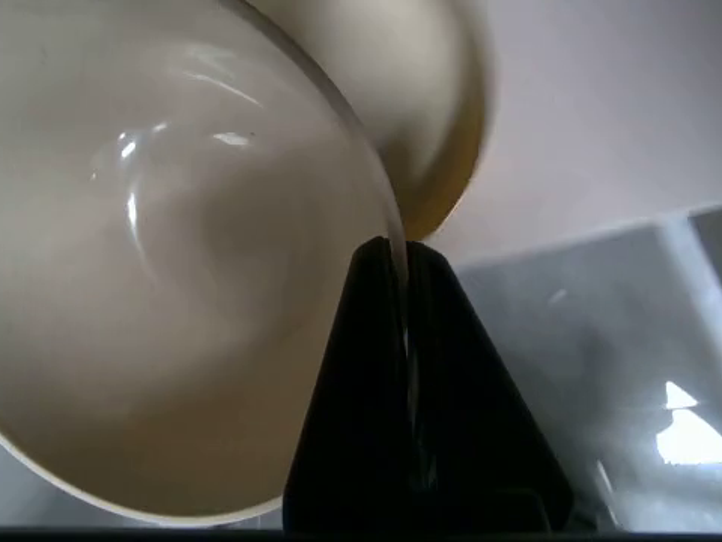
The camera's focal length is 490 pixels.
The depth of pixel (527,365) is 63.3 cm.
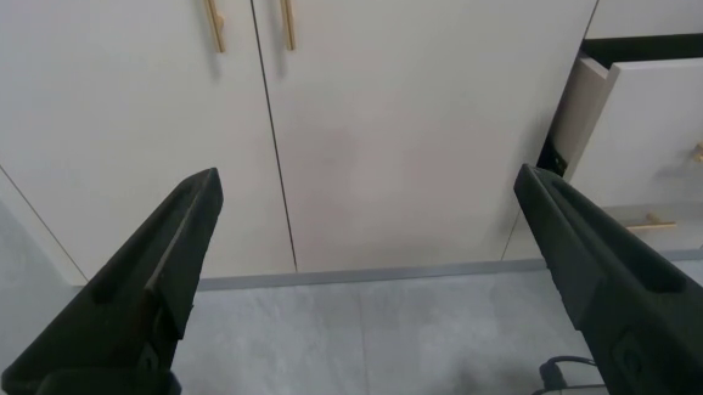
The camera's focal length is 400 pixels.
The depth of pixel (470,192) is 79.1 cm.
